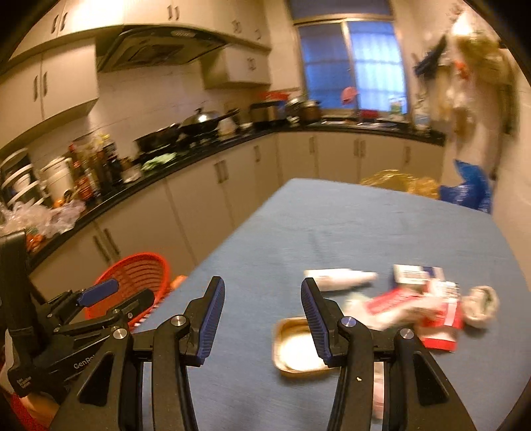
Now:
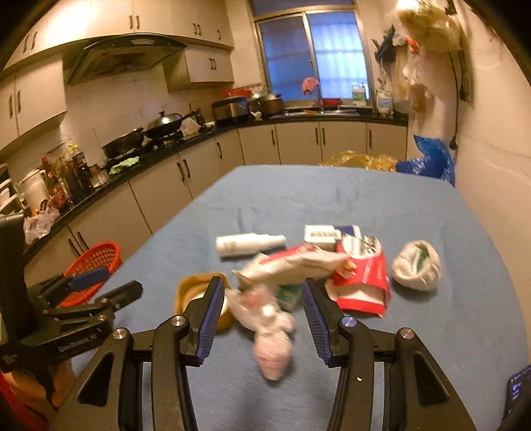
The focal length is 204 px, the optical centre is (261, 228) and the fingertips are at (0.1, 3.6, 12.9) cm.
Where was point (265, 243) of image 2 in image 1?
[358, 280]
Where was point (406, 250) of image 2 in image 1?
[474, 294]
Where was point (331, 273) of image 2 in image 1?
[423, 316]
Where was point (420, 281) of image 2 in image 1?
[483, 322]
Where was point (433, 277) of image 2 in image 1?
[491, 318]
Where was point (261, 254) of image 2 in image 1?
[355, 292]
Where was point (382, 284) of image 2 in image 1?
[458, 325]
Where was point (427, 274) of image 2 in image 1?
[490, 315]
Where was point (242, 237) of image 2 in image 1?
[336, 272]
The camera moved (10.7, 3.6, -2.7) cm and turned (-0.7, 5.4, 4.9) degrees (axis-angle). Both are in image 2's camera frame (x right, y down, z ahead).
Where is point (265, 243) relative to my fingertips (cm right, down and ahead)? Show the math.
In image 1: (358, 280)
Lens distortion: too large to triangulate
Depth ≈ 29.1 cm
Right of the camera = (x - centre x) * depth / focal length = (265 - 261) * 29.1 / 204 = 0.6 cm
Down from the camera = (y - centre y) * depth / focal length = (243 - 228) * 29.1 / 204 = 2.1 cm
From the fingertips = (right, down, depth) - fingertips = (0.6, 2.1, 29.1) - (0.1, 3.6, 12.9) = (0.5, -1.5, 16.2) cm
Between the fingers? no
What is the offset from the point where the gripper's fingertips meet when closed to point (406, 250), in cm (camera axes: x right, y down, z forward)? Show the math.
In image 1: (474, 294)
Lens distortion: too large to triangulate
Depth ≈ 20.1 cm
Right of the camera ≈ 17.7 cm
Down from the camera ≈ 2.7 cm
From the fingertips = (right, down, depth) - fingertips = (17.7, 2.7, 20.1) - (0.1, 3.6, 12.9) = (17.6, -0.9, 7.2) cm
Between the fingers? no
